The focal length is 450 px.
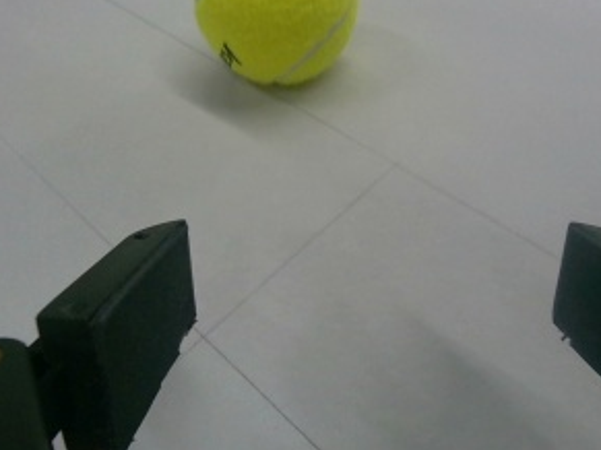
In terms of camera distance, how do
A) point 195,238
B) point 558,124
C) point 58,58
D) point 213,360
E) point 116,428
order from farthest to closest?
1. point 58,58
2. point 558,124
3. point 195,238
4. point 213,360
5. point 116,428

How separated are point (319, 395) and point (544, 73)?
0.178 metres

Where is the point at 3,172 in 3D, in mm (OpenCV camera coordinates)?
(-111, -20, 176)

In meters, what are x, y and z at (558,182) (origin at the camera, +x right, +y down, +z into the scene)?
(0.096, -0.016, 0.159)

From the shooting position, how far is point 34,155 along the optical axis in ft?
0.591

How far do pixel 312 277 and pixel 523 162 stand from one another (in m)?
0.095

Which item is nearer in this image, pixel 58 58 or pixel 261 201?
pixel 261 201

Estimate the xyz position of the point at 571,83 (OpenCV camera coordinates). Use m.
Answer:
(0.123, -0.064, 0.194)

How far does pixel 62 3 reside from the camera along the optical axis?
25.5 cm

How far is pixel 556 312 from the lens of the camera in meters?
0.095

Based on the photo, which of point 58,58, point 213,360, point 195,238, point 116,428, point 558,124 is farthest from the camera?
point 58,58

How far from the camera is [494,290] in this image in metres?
0.134

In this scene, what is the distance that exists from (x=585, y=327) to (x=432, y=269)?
2.27 inches

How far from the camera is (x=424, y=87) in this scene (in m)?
0.196

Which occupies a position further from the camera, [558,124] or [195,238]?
[558,124]

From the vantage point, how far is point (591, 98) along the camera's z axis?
18.8 cm

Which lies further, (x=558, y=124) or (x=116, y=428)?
(x=558, y=124)

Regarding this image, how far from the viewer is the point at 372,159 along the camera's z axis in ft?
0.559

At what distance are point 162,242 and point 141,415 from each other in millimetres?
30

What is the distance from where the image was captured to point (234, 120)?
0.616 feet

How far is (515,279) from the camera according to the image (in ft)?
0.446
